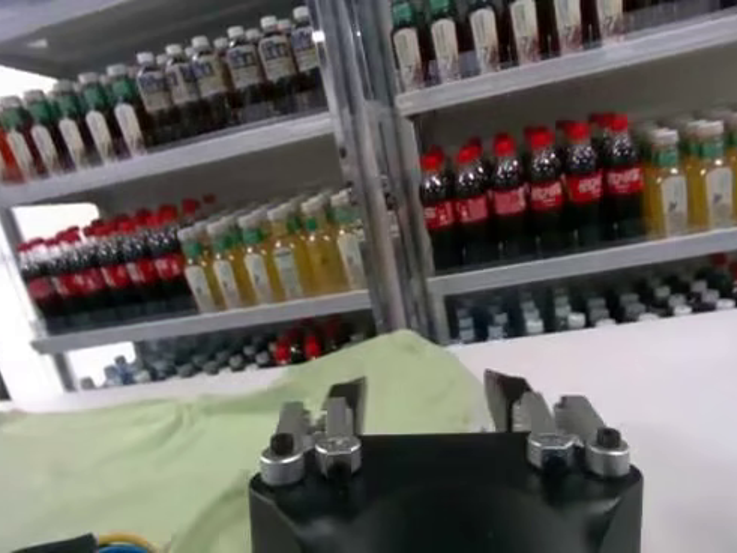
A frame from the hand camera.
Estimate the camera's range to point x=713, y=376. (Unit: inches) Roughly is fine.

12in

depth from camera for point x=14, y=350
(Unit: inches) Roughly is fine.

86in

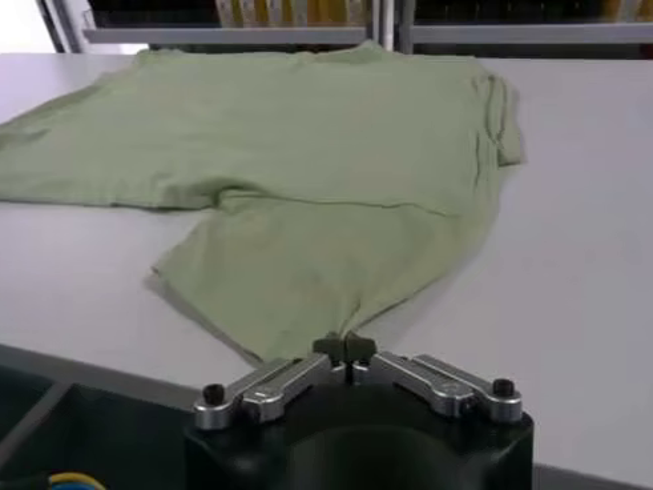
Estimate the camera's range to point x=161, y=76. (Unit: inches) Roughly is fine.

26in

depth from camera for point x=257, y=199
(Unit: inches) Roughly is fine.

14in

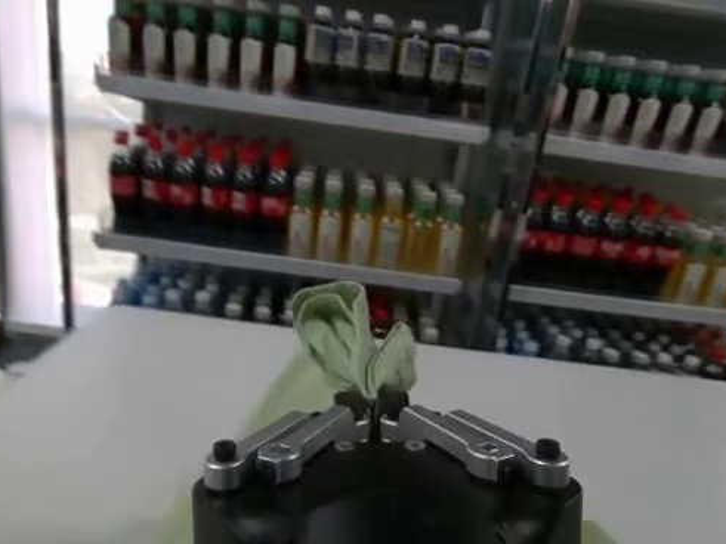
Estimate the camera's range to point x=586, y=515. (Unit: inches) Roughly is fine.

16in

depth from camera for point x=37, y=215
(Unit: inches) Roughly is fine.

68in

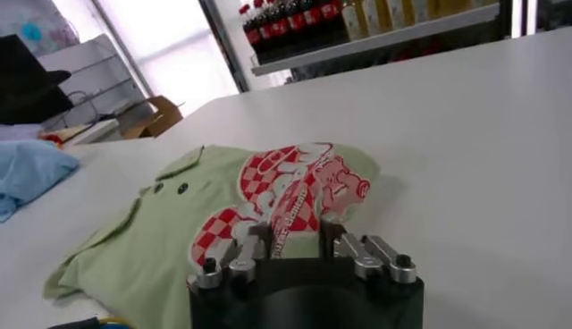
Estimate the camera's range to point x=350, y=192. (Unit: inches) Roughly is fine.

10in

depth from camera for point x=33, y=207
(Unit: inches) Roughly is fine.

24in

